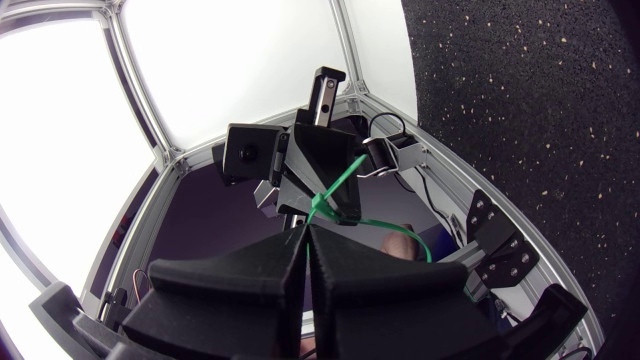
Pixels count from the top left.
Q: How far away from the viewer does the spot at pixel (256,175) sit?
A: About 0.20 m from the camera.
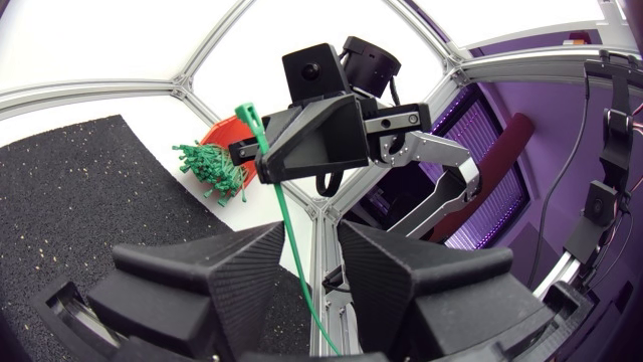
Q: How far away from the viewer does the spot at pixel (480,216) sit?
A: About 2.74 m from the camera.
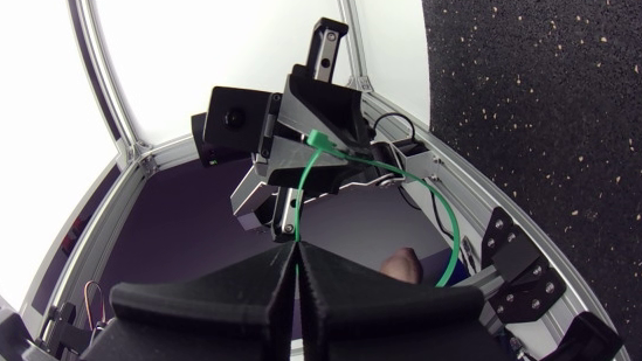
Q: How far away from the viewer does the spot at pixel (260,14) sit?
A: About 0.62 m from the camera.
